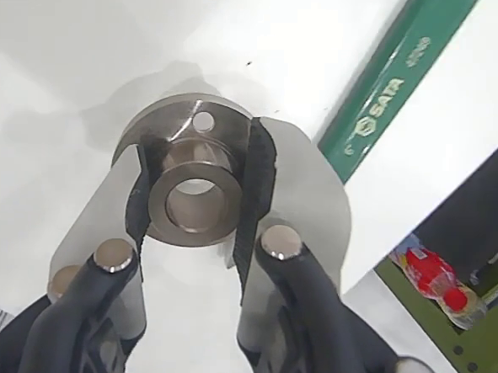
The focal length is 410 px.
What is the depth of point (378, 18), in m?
0.15
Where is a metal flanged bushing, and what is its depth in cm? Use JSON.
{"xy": [176, 126], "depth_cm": 12.6}
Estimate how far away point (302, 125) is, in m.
0.17
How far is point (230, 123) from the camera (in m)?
0.12
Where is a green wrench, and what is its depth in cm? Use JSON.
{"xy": [410, 43], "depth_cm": 14.0}
